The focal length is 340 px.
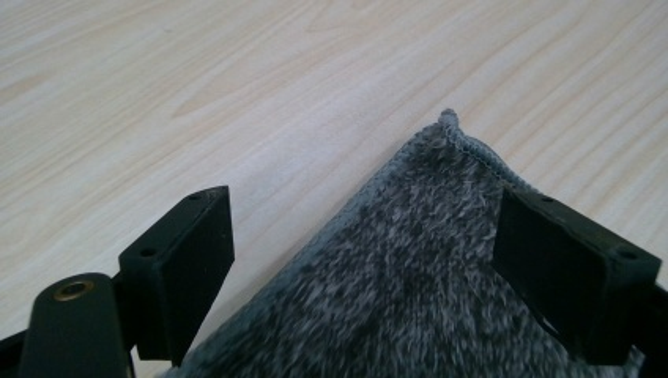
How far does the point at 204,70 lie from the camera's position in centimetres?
15.5

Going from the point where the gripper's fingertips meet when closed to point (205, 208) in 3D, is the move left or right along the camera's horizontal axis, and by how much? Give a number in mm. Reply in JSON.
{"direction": "left", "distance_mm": 39}

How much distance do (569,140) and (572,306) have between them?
3.96 inches

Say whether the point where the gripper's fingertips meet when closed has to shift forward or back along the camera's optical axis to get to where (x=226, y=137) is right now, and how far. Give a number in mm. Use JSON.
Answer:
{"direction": "forward", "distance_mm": 30}

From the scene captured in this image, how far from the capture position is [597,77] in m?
0.153

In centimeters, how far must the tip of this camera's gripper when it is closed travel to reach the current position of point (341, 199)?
2.1

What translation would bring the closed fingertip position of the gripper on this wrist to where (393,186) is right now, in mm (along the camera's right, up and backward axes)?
(12, 8, -11)

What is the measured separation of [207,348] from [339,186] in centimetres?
7.2

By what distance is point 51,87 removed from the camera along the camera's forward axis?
0.153 m

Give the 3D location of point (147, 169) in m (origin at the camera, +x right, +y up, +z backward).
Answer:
(-0.076, 0.008, -0.139)

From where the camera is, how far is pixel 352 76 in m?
0.154

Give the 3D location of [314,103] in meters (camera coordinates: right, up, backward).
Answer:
(-0.009, 0.038, -0.149)

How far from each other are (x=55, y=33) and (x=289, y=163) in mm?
134

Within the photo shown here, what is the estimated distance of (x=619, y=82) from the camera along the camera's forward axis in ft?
0.500

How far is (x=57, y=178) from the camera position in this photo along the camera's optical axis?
0.452 feet

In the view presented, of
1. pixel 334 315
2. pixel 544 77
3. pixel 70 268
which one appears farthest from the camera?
pixel 544 77

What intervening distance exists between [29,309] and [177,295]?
9.8 cm

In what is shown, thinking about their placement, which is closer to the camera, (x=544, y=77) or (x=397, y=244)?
(x=397, y=244)

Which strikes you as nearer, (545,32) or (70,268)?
(70,268)

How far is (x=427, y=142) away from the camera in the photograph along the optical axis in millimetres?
133

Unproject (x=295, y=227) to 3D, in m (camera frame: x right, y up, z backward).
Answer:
(-0.015, -0.015, -0.131)

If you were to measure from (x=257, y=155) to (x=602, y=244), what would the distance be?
11.5 centimetres

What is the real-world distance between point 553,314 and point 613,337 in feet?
0.037

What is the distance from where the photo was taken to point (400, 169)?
0.127 m

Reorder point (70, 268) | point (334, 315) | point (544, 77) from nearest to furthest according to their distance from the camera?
point (334, 315) → point (70, 268) → point (544, 77)

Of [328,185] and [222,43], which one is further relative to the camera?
[222,43]

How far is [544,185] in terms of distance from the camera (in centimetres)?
13.6
